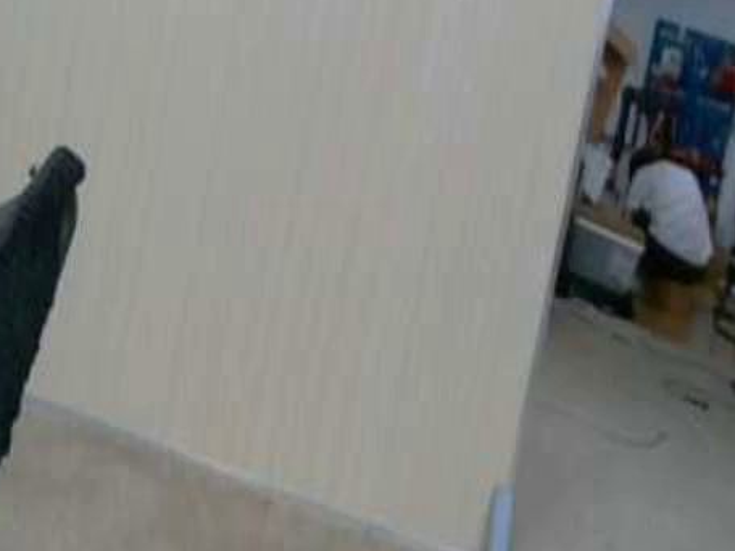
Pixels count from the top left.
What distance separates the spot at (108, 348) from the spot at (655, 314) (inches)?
My estimate is 144.2 inches.
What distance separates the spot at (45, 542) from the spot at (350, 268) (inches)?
My estimate is 20.4 inches.
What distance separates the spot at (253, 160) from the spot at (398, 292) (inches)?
My estimate is 10.8 inches.
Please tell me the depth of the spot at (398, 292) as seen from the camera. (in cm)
It's about 124.4 centimetres away.
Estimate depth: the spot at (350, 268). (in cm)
I'd say 124.4 centimetres.
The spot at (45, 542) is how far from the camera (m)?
I'd estimate 0.992 metres.
